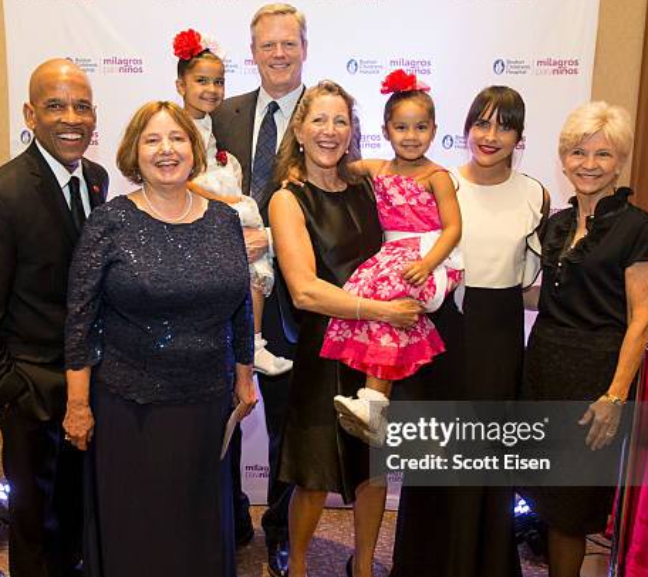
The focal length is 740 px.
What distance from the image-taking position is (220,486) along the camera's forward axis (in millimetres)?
2285

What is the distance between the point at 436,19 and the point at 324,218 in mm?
2267

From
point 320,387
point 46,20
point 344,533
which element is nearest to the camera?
point 320,387

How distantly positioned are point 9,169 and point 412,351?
131 centimetres

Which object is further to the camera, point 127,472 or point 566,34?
point 566,34

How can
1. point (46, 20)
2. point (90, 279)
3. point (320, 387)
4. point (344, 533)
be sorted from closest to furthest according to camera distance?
point (90, 279), point (320, 387), point (344, 533), point (46, 20)

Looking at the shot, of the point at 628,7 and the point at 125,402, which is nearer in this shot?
the point at 125,402

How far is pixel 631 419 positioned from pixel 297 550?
1203 millimetres

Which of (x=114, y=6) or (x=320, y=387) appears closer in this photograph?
(x=320, y=387)

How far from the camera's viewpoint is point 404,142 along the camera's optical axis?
242 cm

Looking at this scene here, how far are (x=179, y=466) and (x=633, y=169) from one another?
10.7 feet

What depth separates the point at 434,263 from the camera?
7.54 ft

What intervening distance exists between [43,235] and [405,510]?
160 centimetres

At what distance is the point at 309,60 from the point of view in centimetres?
417

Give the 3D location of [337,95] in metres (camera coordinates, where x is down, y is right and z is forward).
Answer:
(-0.60, 0.04, 2.32)

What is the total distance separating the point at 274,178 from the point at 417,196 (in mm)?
470

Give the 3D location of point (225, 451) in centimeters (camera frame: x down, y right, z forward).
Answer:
(51, -31, 227)

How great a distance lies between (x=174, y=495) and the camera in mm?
2149

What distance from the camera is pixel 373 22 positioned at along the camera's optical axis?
413 centimetres

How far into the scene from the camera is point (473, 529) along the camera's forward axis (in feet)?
8.46

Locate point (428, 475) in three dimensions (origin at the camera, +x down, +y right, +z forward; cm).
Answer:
(67, 37, 262)

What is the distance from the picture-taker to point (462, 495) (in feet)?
8.45

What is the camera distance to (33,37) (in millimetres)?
4055
